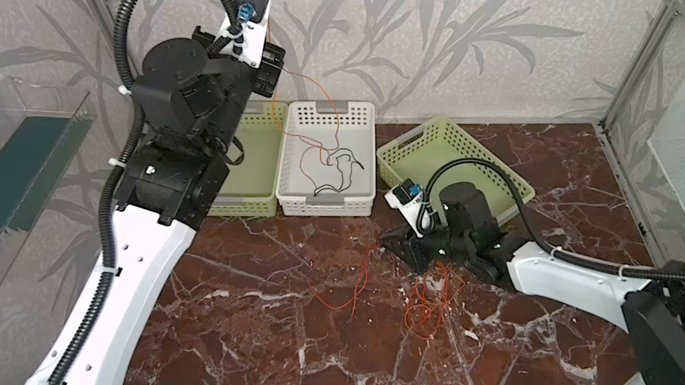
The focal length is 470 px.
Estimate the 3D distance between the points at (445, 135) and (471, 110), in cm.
12.8
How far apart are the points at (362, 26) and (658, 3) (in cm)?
64.3
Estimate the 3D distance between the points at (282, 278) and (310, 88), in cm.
48.7
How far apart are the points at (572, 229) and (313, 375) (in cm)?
62.5
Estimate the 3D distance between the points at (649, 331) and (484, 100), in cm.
84.9
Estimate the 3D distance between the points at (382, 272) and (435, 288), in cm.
11.0
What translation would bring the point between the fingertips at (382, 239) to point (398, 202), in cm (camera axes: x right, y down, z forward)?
2.3, -7.4, -8.4
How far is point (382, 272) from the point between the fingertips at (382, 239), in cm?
12.5
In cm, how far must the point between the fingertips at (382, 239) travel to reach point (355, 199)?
14.7
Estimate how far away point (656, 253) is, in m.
1.040
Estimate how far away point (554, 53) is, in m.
1.134
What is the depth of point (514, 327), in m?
0.898
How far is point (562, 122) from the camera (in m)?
1.259
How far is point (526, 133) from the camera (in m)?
1.224
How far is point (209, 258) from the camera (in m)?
0.991
